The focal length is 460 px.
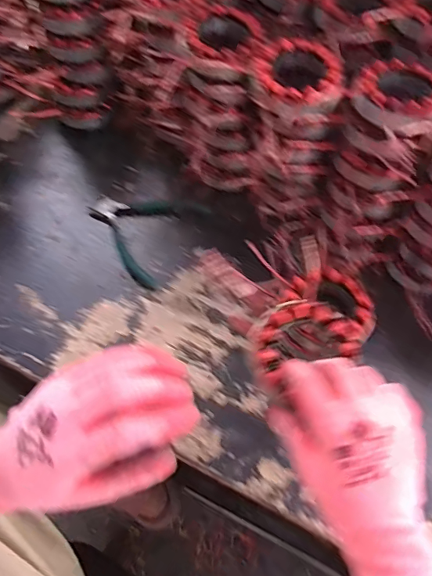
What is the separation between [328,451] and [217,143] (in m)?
0.363

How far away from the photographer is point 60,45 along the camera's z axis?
56.8cm

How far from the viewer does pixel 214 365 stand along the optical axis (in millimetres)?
476

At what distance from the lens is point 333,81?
1.428 feet

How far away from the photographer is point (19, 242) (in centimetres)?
56.0

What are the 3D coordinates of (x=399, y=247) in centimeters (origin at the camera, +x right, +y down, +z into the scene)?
(20.2, -4.4, 50.7)

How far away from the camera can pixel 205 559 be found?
0.867 metres

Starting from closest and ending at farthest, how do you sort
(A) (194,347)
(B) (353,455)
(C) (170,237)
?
(B) (353,455), (A) (194,347), (C) (170,237)

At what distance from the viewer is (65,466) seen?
0.267 metres

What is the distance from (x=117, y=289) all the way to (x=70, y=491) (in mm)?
269

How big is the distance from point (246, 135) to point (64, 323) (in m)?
0.294

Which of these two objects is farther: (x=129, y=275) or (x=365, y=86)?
(x=129, y=275)

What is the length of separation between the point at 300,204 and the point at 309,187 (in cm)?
2.1

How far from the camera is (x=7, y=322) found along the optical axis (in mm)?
494

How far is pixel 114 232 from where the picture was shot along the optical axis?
1.871ft

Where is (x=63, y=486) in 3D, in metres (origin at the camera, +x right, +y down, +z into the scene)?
(-0.092, 0.120, 0.278)

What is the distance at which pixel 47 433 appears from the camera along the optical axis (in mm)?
276

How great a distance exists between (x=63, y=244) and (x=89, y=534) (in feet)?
2.056

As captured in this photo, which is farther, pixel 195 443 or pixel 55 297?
pixel 55 297

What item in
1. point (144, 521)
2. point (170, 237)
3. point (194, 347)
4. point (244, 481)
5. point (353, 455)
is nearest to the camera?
point (353, 455)

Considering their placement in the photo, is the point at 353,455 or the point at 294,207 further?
the point at 294,207

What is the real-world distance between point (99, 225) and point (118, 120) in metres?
0.151

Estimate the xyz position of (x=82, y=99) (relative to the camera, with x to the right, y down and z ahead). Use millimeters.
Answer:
(-182, -257, 627)
